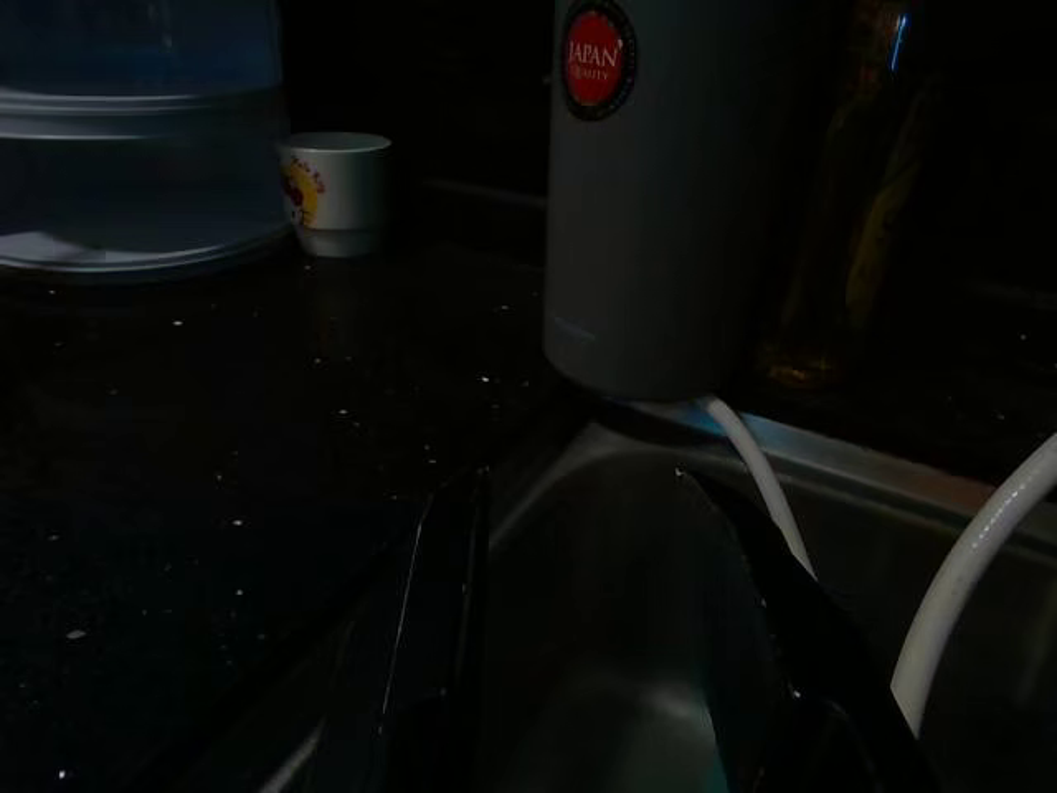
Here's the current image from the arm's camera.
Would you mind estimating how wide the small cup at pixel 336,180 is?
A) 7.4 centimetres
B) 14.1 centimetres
A
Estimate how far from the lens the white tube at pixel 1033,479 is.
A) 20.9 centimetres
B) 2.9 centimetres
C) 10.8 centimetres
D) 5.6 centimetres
A
